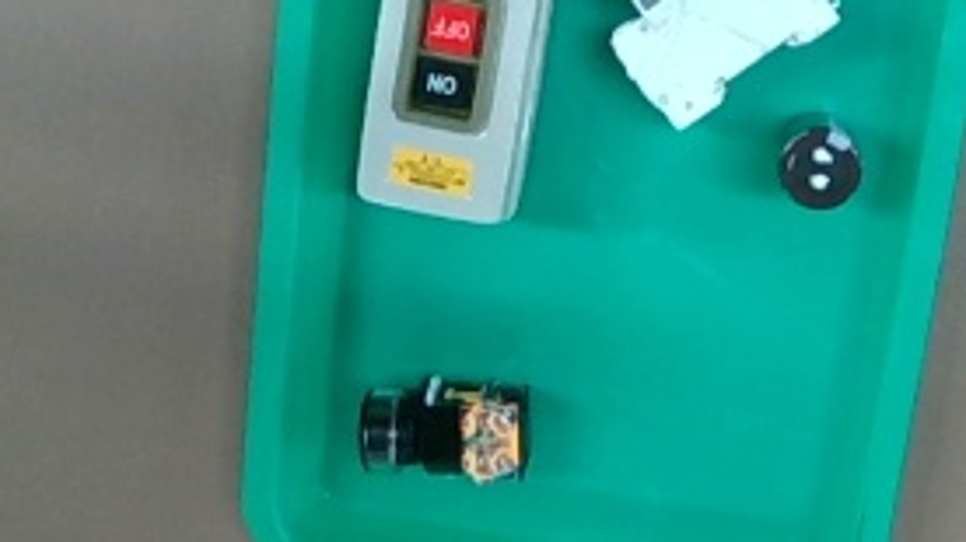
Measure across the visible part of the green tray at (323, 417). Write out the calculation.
True size ≈ 26.7 cm
Opposite edges: (264, 160), (943, 261)
Apparent size = √((943 - 264)² + (261 - 160)²) = 686 px
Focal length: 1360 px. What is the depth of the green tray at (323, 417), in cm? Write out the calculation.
Distance from the camera = focal length × true size / apparent size = 1360 × 26.7 / 686 = 52.9 cm
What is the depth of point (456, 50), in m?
0.495
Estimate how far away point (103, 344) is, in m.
0.581
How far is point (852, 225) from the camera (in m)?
0.546
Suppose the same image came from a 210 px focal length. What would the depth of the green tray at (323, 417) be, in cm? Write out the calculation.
Distance from the camera = focal length × true size / apparent size = 210 × 26.7 / 686 = 8.2 cm
